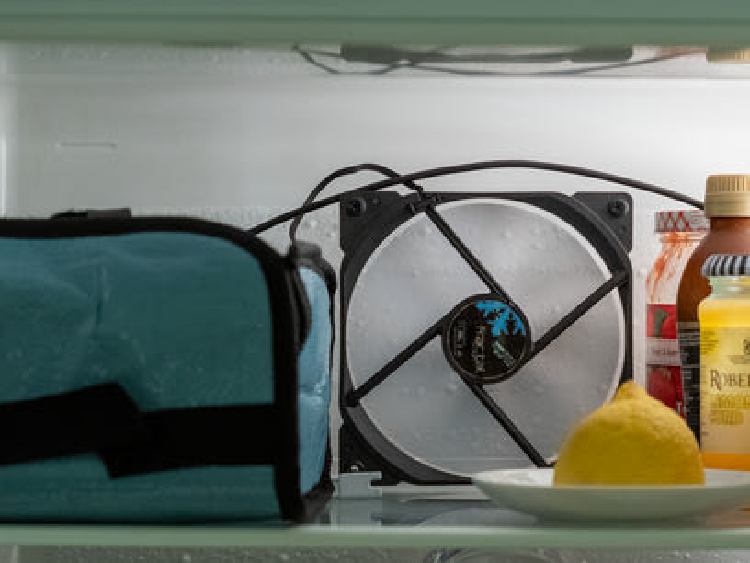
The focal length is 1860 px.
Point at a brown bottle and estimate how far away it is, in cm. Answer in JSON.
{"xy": [721, 238], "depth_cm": 90.7}
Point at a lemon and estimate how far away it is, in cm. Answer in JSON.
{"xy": [629, 444], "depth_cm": 81.5}
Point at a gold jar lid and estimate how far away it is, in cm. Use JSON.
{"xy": [736, 195], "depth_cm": 90.0}
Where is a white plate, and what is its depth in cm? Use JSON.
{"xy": [620, 499], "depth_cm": 79.2}
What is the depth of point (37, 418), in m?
0.78
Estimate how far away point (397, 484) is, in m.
0.96
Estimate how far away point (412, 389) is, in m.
0.98
